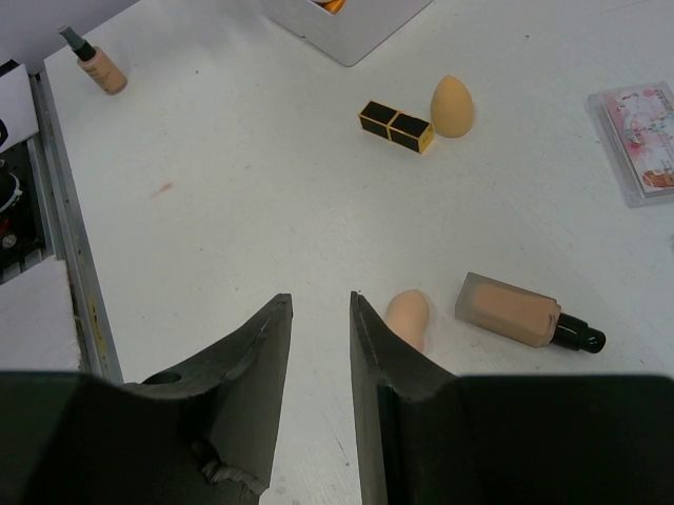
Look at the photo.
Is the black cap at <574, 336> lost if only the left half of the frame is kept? Yes.
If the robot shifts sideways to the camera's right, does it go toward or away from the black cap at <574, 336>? Toward.
